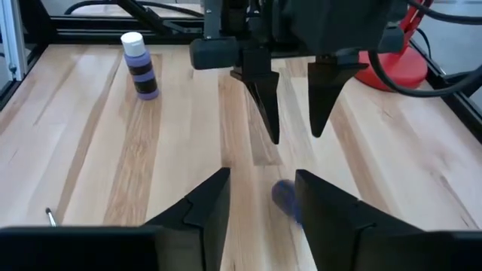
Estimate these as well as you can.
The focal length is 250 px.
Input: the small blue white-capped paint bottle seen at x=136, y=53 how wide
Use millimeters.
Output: around 31 millimeters
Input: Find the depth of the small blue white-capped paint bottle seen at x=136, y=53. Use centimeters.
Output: around 33 centimeters
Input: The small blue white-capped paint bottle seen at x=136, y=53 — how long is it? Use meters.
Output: around 0.10 meters
